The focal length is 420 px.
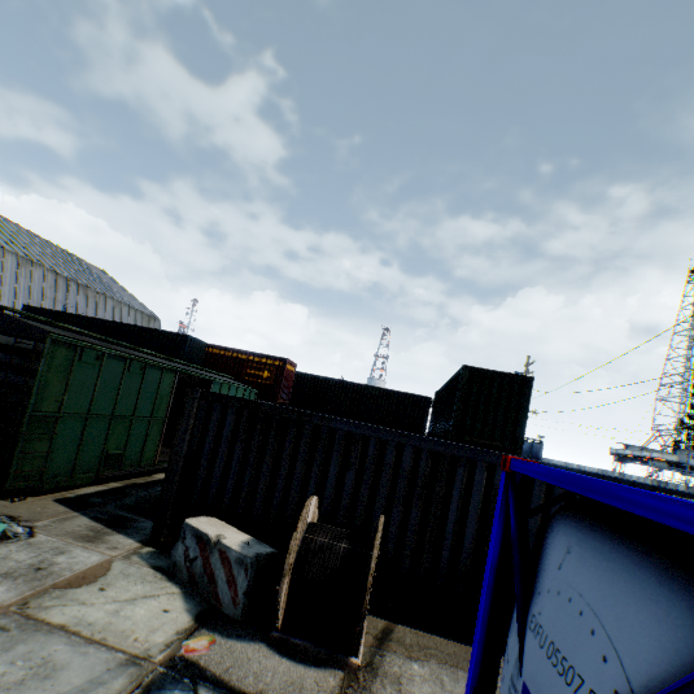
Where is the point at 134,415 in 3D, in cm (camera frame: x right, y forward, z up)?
(-596, 1112, -196)

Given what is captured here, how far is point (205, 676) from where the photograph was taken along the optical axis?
418 centimetres

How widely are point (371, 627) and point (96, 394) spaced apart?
794cm

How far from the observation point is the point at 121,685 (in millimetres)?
3761

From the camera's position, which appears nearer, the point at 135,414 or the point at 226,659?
the point at 226,659

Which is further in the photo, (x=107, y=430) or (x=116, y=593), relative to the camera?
(x=107, y=430)

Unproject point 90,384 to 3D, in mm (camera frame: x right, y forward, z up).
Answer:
(-6094, 9398, -925)

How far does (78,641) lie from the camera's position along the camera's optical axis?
167 inches

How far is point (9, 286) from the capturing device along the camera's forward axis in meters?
35.4

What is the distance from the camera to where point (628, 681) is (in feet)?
5.20

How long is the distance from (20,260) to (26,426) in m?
38.3

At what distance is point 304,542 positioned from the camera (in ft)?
17.6

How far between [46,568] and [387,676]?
501 centimetres

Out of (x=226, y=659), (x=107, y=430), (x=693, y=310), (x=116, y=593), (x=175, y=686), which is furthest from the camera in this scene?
(x=693, y=310)

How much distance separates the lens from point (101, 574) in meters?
5.80

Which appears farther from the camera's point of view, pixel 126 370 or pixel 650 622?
pixel 126 370

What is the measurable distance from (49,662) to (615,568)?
5.16 metres

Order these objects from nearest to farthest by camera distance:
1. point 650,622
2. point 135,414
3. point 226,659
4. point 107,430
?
point 650,622 < point 226,659 < point 107,430 < point 135,414

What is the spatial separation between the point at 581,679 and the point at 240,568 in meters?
4.87

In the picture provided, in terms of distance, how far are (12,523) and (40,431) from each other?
6.58 ft

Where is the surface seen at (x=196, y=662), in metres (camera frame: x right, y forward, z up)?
(-1.71, 4.37, -3.59)

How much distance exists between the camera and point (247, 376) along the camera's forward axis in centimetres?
2652

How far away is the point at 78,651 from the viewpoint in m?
4.08
